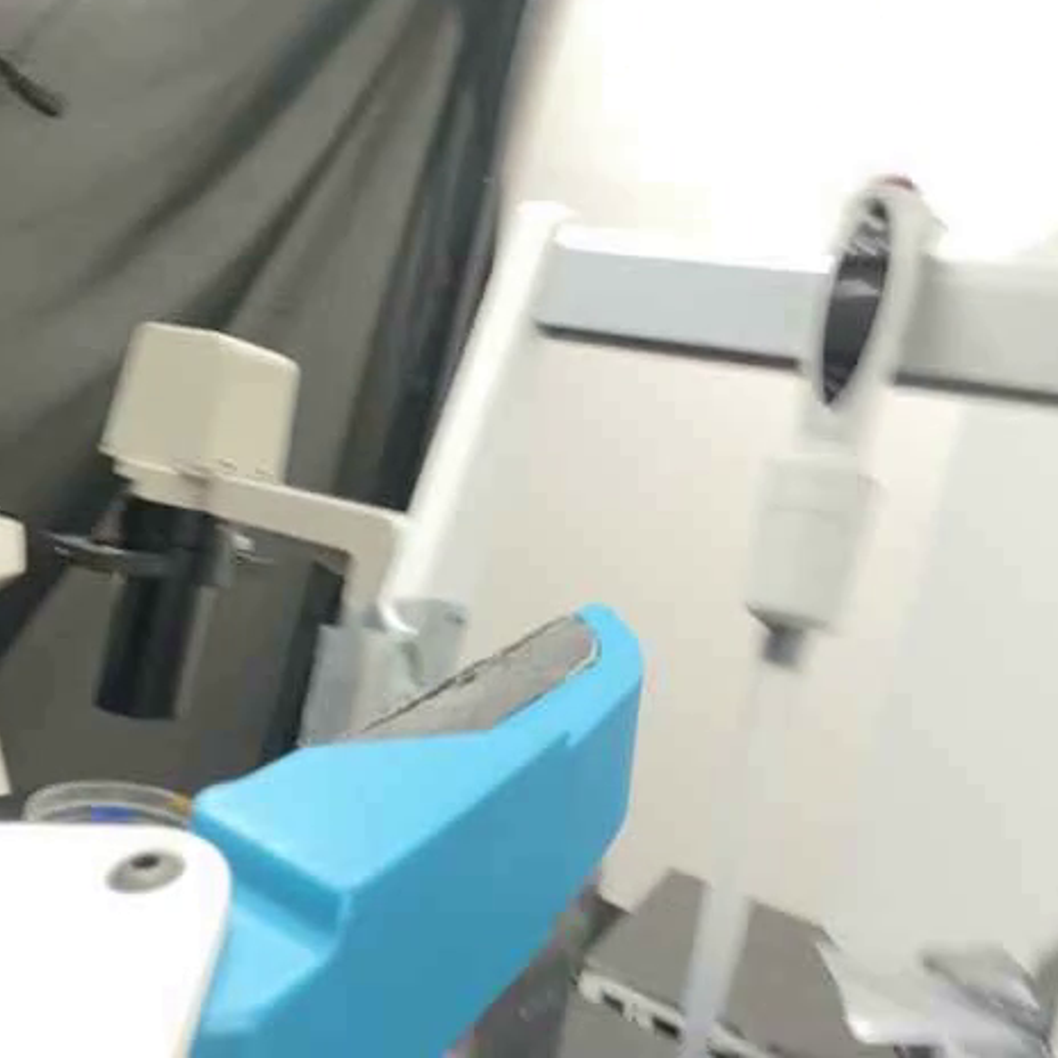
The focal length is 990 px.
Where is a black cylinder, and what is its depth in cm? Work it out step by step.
Pixel: (153, 614)
Endpoints: (141, 719), (171, 509)
Apparent size = √((171 − 141)² + (719 − 509)²) = 212 px
Actual size ≈ 11.2 cm
Distance from the camera = focal length × actual size / apparent size = 990 × 11.2 / 212 = 52.3 cm
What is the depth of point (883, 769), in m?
0.616
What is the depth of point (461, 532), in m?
0.414
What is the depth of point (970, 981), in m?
0.369
